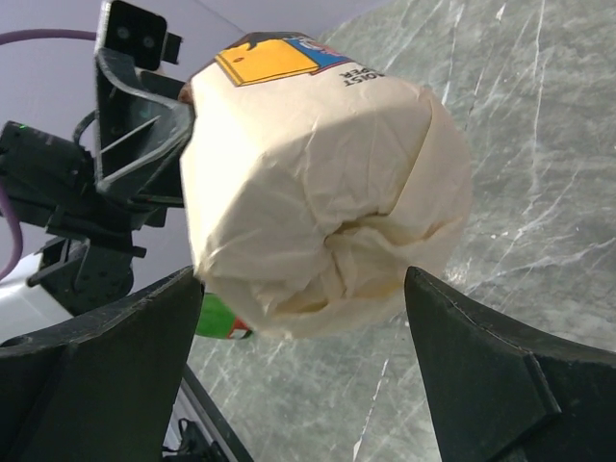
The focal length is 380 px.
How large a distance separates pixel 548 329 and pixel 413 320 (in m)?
0.21

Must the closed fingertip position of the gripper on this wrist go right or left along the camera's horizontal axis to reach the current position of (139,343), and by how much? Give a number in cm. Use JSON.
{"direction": "left", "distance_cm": 4.1}

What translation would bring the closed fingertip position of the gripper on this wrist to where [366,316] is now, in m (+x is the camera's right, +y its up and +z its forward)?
(0.026, -0.017, 0.005)

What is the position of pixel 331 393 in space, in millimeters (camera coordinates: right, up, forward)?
(19, -190, 437)

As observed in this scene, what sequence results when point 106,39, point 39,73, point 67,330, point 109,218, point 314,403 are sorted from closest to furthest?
point 67,330
point 106,39
point 109,218
point 314,403
point 39,73

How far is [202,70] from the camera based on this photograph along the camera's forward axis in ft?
0.58

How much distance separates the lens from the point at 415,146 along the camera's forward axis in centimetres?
12.0

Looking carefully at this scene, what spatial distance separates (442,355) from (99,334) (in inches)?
3.41

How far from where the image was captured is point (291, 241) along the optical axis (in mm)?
122

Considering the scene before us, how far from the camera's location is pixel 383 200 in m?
0.12

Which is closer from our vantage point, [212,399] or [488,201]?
[488,201]

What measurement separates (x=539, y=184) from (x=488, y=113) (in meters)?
0.10

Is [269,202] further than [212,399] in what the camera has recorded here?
No

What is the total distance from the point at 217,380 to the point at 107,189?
1.678 feet

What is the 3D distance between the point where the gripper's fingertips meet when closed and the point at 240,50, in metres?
0.11

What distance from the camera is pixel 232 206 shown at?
113 millimetres

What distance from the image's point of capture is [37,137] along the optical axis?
279mm

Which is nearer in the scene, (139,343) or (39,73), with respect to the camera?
(139,343)

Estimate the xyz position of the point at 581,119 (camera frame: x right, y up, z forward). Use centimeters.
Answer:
(22.6, 9.2, 31.7)

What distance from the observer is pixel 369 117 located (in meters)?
0.11

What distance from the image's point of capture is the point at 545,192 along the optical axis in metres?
0.32

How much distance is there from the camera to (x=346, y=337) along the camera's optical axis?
44.6cm

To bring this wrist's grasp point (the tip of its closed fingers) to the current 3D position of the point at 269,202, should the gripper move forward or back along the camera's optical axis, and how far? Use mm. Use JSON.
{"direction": "back", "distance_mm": 37}

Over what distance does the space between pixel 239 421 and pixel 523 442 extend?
0.57 meters

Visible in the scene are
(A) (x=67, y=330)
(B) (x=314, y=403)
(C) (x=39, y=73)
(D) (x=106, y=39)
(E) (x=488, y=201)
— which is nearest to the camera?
(A) (x=67, y=330)

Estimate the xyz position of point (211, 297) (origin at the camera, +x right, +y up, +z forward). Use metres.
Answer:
(-0.157, -0.105, 0.572)
